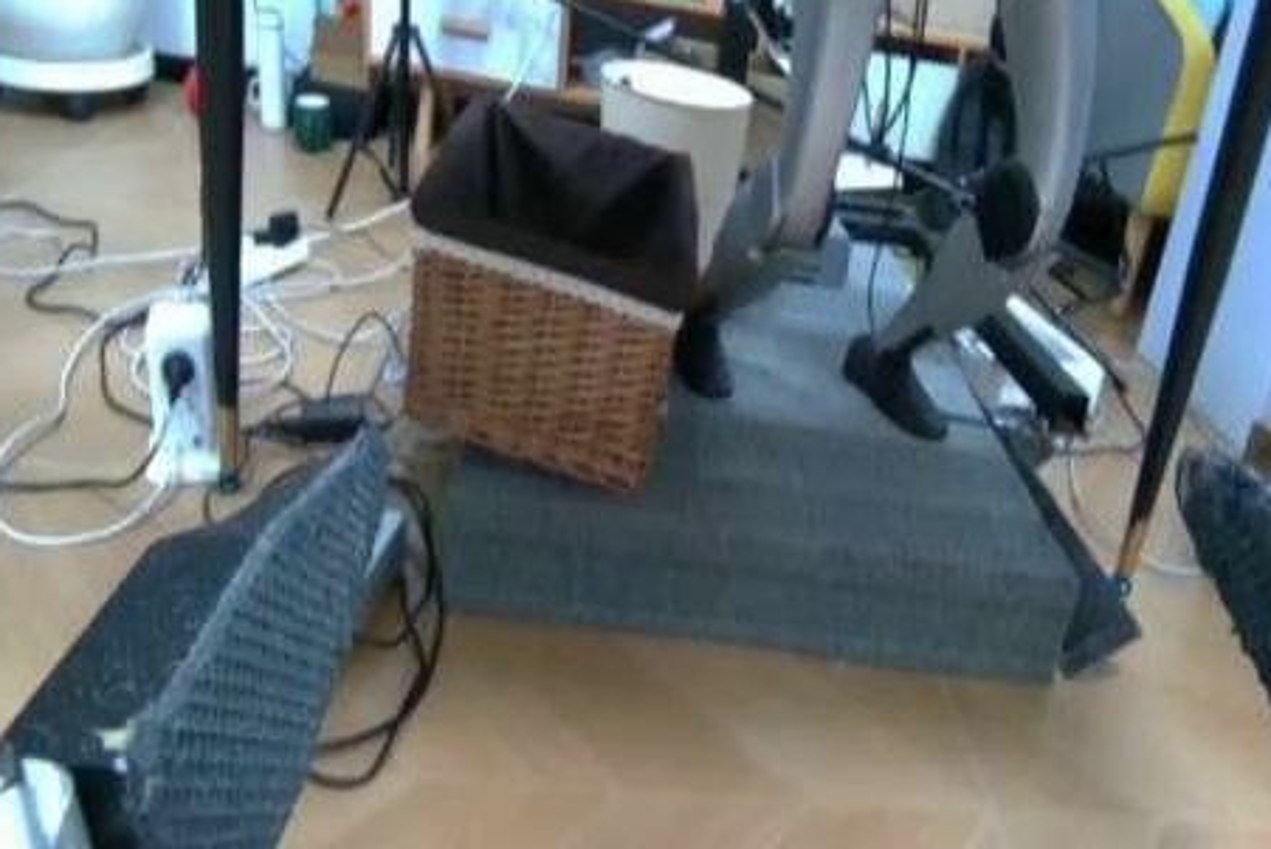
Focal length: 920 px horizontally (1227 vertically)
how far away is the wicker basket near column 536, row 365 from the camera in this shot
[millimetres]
Looks like 1037 mm.

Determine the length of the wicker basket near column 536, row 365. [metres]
Estimated 0.282 m.

